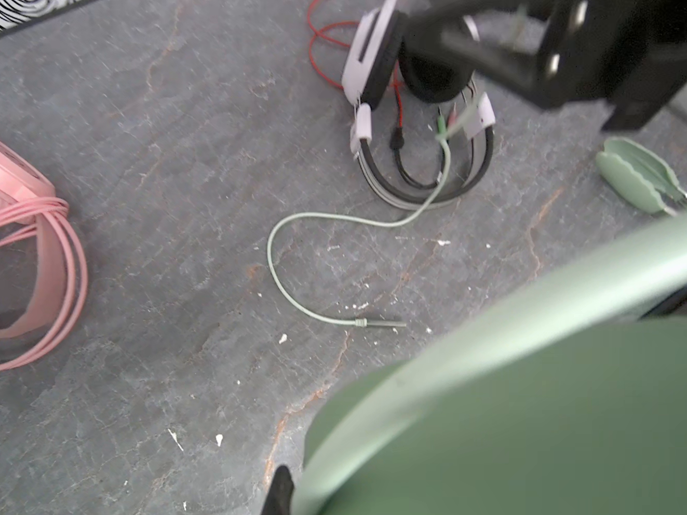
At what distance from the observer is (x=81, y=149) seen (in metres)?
0.41

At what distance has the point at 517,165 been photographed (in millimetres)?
491

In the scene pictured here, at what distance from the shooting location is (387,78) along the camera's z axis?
1.346 feet

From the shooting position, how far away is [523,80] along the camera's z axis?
0.17 m

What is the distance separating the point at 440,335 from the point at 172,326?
0.30m

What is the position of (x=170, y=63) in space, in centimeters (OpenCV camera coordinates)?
(-23.5, -24.3, 46.2)

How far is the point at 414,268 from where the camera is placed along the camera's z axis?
42.7 centimetres

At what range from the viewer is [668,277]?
0.07 meters

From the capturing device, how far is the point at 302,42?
19.72 inches

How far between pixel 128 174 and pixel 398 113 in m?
0.35

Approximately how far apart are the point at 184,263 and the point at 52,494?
9.85 inches

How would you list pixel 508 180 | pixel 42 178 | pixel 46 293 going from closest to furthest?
pixel 46 293
pixel 42 178
pixel 508 180

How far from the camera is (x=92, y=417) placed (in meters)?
0.33

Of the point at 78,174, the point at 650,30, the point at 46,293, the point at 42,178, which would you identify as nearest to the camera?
the point at 650,30

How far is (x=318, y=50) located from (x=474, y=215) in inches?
11.77

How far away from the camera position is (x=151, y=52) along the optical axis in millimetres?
463

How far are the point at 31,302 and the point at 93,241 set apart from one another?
0.310 feet

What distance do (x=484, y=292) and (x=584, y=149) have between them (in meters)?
0.24

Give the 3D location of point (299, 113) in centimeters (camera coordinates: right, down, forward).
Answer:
(-6.0, -17.6, 46.7)

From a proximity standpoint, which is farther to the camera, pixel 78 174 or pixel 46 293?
pixel 78 174

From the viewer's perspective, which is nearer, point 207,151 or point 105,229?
point 105,229

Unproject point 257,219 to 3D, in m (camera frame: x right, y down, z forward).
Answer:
(-0.106, -0.041, 0.416)
